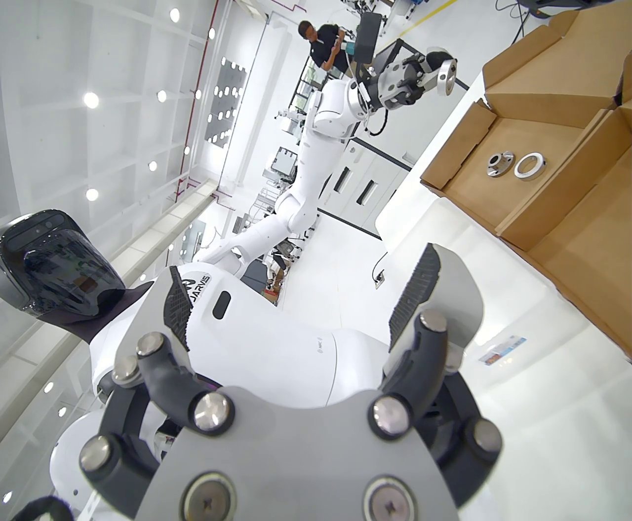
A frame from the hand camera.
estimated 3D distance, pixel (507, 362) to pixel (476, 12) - 3.18 metres
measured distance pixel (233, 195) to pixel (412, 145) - 6.64 metres
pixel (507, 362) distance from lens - 0.32 metres
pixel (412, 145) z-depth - 0.99 metres
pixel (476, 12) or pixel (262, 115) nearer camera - Pixel (476, 12)
